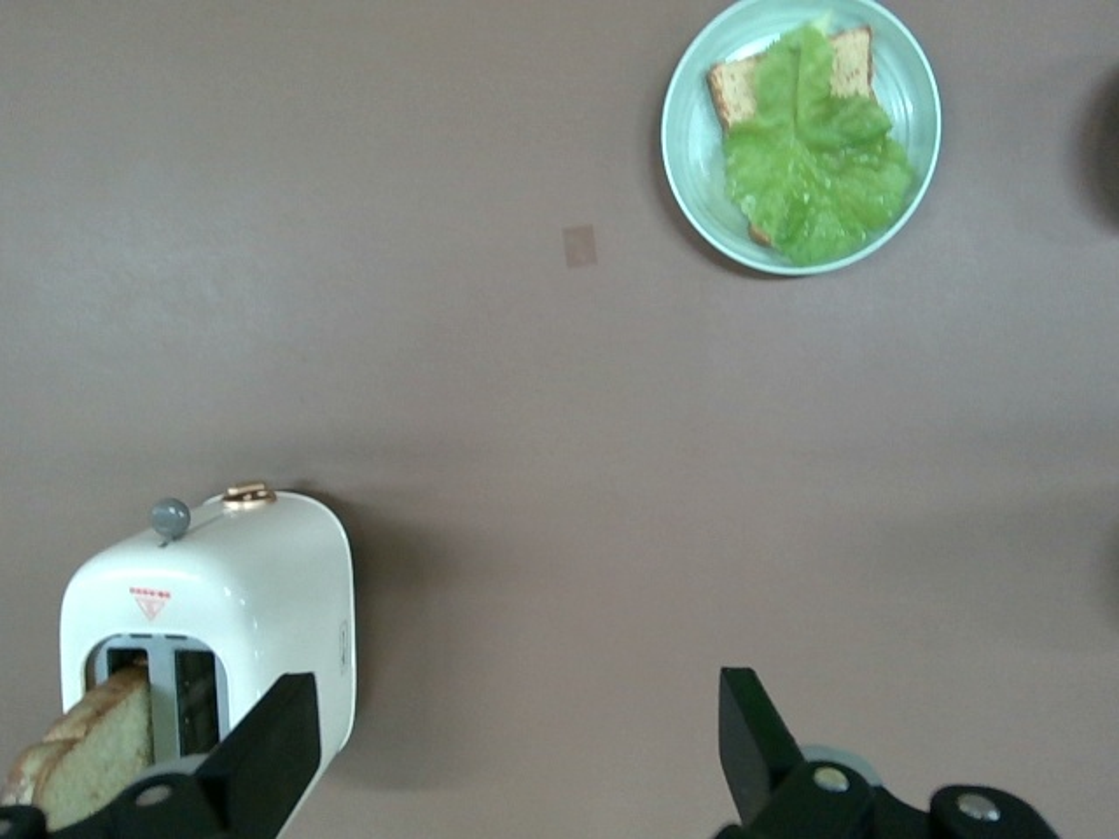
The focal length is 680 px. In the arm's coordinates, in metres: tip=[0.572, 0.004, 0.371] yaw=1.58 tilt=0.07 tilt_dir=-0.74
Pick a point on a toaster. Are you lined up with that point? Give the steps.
Toaster: pixel (210, 628)
Going straight down, the gripper lands at: (575, 439)
Error right in the image ≈ -0.215 m
Error up in the image ≈ -0.087 m
Image right, in the arm's axes = (cos(yaw), sin(yaw)) = (cos(1.58), sin(1.58)) = (-0.009, 1.000)
Image up, in the arm's axes = (-sin(yaw), cos(yaw)) = (-1.000, -0.009)
Move = error right × image right + error up × image up = -0.215 × (-0.009, 1.000) + (-0.087) × (-1.000, -0.009) = (0.089, -0.214) m
Target = tip + move = (0.572, 0.004) + (0.089, -0.214) = (0.661, -0.210) m
Length of the move = √(0.089² + (-0.214)²) = 0.232 m
Lined up (within 0.02 m)? 0.232 ≥ 0.02, so no
